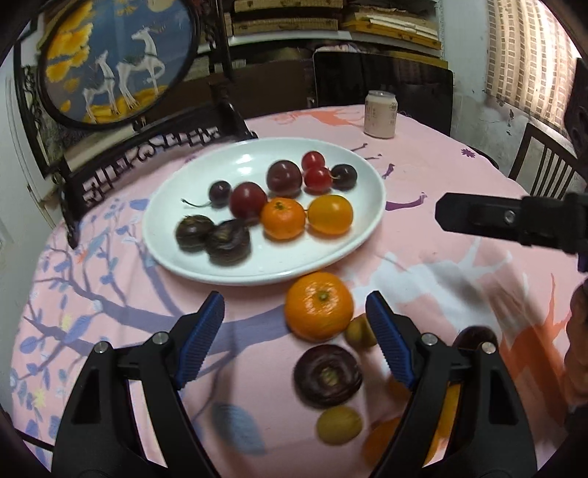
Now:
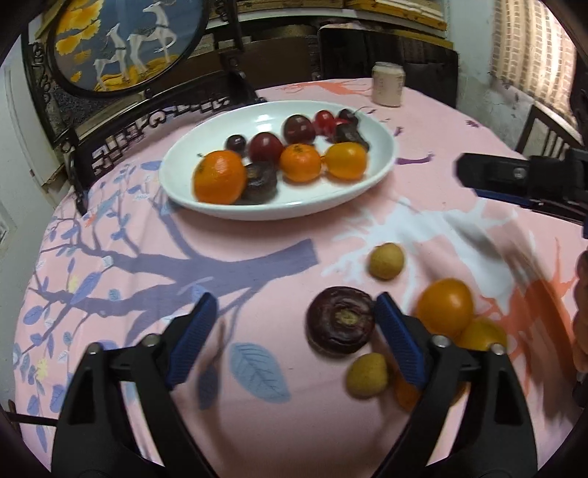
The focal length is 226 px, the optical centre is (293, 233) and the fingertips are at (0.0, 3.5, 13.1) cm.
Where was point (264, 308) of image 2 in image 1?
[244, 370]
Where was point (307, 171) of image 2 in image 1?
[289, 230]
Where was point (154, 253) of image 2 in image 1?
[139, 308]
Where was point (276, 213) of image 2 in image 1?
[255, 280]
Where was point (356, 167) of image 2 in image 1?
[342, 223]
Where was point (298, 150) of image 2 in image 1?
[279, 208]
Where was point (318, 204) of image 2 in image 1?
[300, 268]
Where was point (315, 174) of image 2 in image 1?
[298, 230]
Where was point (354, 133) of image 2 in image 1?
[341, 179]
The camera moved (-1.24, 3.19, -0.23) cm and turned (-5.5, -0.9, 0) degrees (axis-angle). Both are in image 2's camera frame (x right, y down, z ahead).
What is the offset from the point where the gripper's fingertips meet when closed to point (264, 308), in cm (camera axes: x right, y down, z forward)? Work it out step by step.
Same point in image 1: (244, 370)
Lens distortion: too large to triangulate
Depth by eye ~ 13.8 cm
Right of the camera ~ -1.9 cm
Down from the camera ~ 4.8 cm
From the fingertips = (right, down, depth) - fingertips = (-1.9, 4.8, 13.8) - (0.0, 3.5, 13.1) = (-1.9, 1.3, 0.7) cm
If I closed now, would that point be between the fingertips? maybe
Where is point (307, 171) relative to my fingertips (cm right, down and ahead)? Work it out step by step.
Same point in image 1: (289, 230)
Lens distortion: small
Corrected for the turn = (289, 230) rotated by (5.5, 0.9, 0) degrees = (293, 208)
Parallax in y = 208 - 171 = 37 px
Pixels from centre = 208 - 233 = -25 px
Depth = (focal length * move down - pixels from centre * move ahead) / parallax = (226 * 3.19 - (-25) * (-0.23)) / 37 = (720.94 - 5.75) / 37 = 715.19 / 37 = 19.3 cm
Right of the camera = (x - centre x) * depth / focal length = (307 - 293) * 19.3 / 226 = 1.2 cm
Down from the camera = (y - centre y) * depth / focal length = (171 - 233) * 19.3 / 226 = -5.3 cm
From the fingertips = (right, down, depth) - fingertips = (1.2, -5.3, 19.3) - (0.0, 3.5, 13.1) = (1.2, -8.8, 6.2) cm
If I closed now, would that point be between the fingertips? no
